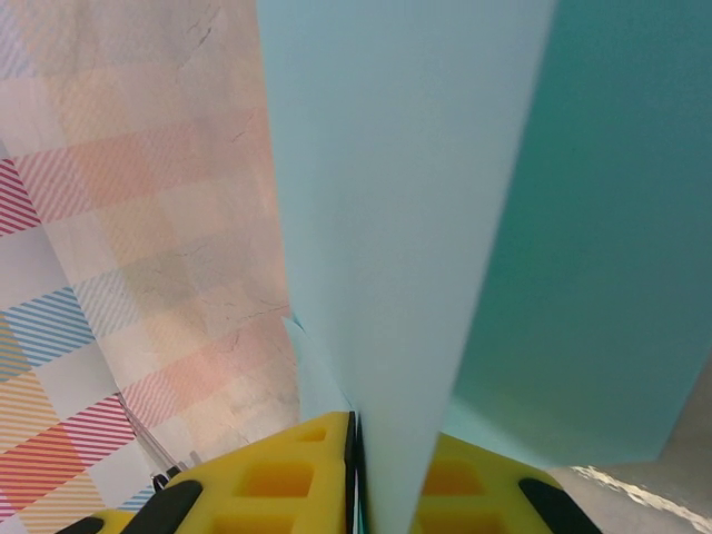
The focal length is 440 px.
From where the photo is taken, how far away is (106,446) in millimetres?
642

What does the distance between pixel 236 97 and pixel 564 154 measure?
9.0 cm

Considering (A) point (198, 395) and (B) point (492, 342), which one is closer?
(B) point (492, 342)

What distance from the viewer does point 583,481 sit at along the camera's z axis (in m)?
0.085

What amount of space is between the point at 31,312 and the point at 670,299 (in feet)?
2.234

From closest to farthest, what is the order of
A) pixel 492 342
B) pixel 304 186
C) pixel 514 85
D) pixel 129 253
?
pixel 514 85
pixel 492 342
pixel 304 186
pixel 129 253

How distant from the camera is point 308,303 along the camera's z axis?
12.8cm

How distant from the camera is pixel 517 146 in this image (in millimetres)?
65

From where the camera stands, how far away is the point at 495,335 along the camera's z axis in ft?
0.274

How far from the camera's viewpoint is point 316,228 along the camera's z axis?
109 mm

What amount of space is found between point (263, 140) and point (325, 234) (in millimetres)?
35

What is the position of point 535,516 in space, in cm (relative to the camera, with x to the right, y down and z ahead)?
(2.3, 3.1, 5.3)

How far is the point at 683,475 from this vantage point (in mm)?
70

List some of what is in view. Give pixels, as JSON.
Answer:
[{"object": "thin folded turquoise paper sheet", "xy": [412, 223]}]

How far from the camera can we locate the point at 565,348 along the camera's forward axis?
7.5cm

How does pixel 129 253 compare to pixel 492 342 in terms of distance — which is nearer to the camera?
pixel 492 342

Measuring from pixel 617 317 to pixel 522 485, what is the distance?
0.095ft

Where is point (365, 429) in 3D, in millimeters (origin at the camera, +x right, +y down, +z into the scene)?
(3, 30, 80)
